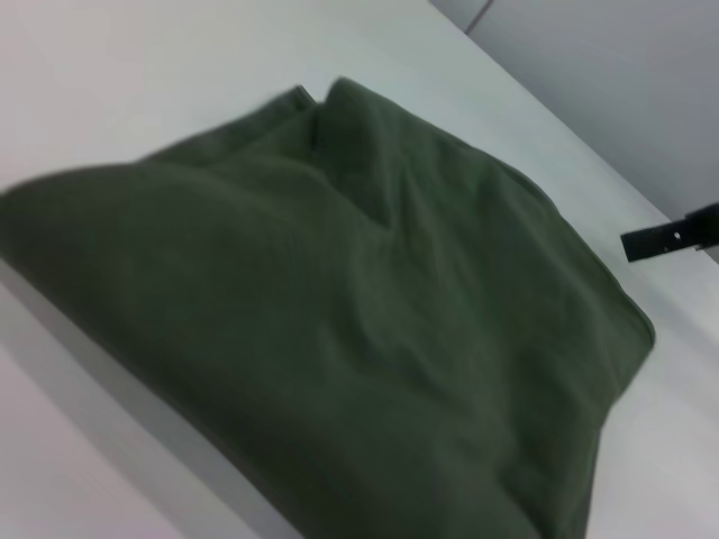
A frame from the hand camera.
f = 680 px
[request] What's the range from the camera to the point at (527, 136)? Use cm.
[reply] 60.3 cm
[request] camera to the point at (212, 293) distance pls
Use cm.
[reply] 22.2 cm
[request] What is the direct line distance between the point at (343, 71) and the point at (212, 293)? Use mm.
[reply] 288 mm
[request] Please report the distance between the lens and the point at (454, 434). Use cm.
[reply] 24.0 cm
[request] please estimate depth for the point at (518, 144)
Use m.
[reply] 0.576 m
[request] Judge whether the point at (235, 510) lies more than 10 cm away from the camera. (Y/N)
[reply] Y
